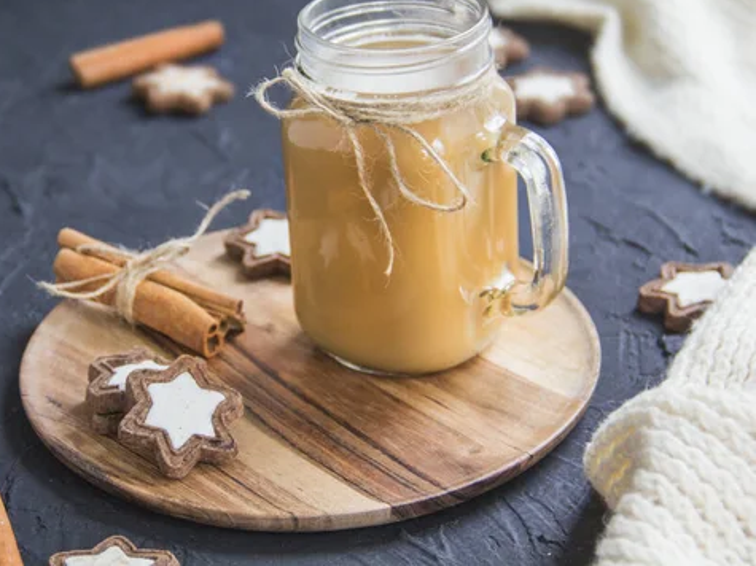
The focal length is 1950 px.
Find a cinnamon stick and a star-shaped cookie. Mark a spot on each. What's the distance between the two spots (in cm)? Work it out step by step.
Cinnamon stick: pixel (158, 275), depth ≈ 70.5 cm
Star-shaped cookie: pixel (180, 417), depth ≈ 62.4 cm
Difference in the image plane ≈ 4.6 cm
Depth difference = 70.5 − 62.4 = 8.1 cm
Total distance = √(difference in the image plane² + depth difference²) = √(4.6² + 8.1²) = 9.3 cm
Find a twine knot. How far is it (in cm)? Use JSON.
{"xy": [382, 127], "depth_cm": 60.7}
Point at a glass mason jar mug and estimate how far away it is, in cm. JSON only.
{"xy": [409, 180], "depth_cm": 61.5}
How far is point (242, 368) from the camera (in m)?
0.669
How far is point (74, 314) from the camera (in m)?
0.701
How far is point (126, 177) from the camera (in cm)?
82.7
